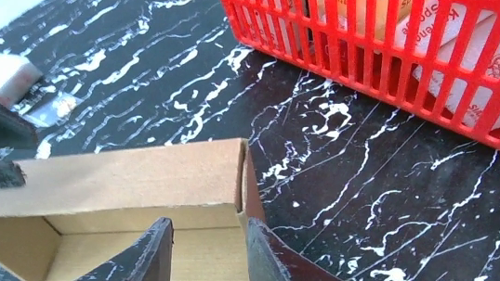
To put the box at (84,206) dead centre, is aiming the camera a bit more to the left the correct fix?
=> yes
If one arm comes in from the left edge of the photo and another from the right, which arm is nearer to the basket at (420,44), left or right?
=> right
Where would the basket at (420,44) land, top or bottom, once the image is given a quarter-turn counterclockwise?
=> top
